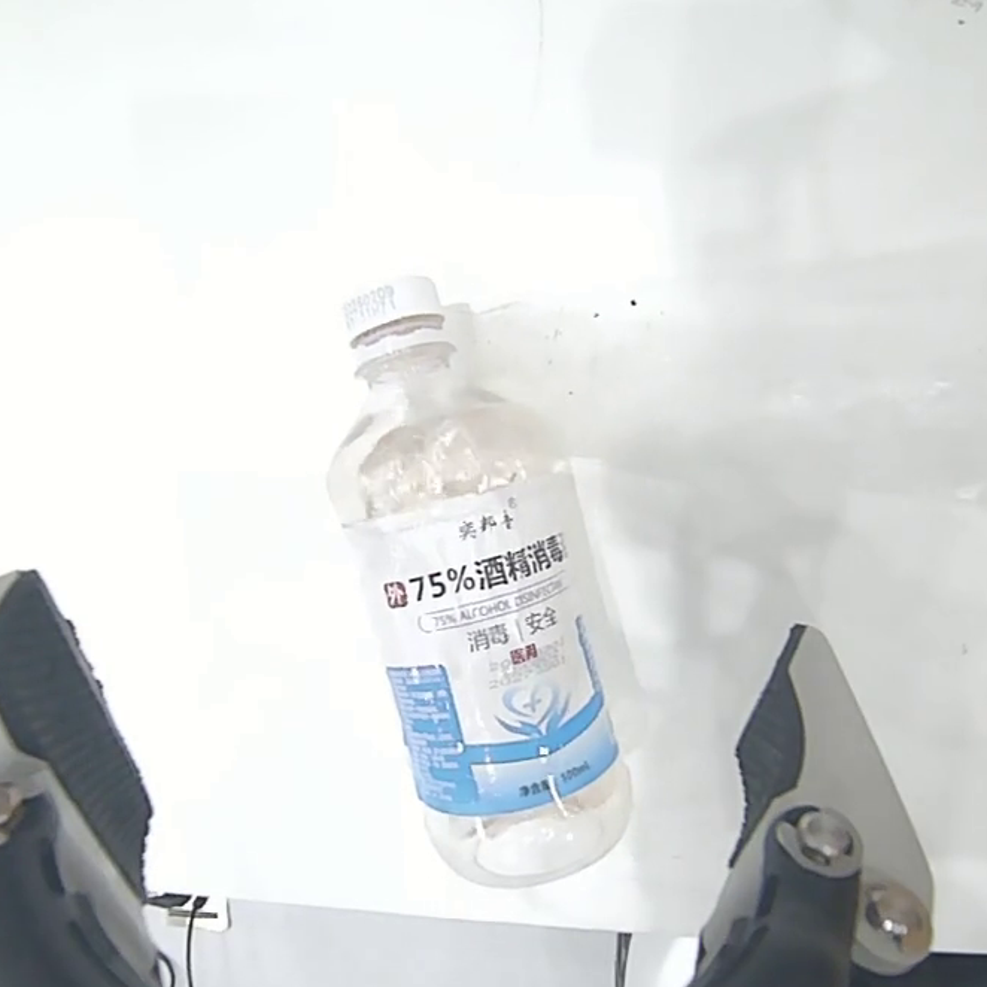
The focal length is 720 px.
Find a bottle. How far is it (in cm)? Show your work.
Position in the image: (458, 500)
Edge pixels: (392, 282), (563, 873)
Size in pixels = √((563 − 392)² + (873 − 282)²) = 615 px
True size ≈ 17.3 cm
Distance = focal length × true size / size in pixels = 720 × 17.3 / 615 = 20.3 cm
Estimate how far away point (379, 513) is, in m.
0.19
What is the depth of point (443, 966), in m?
1.01
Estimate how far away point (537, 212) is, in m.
0.23
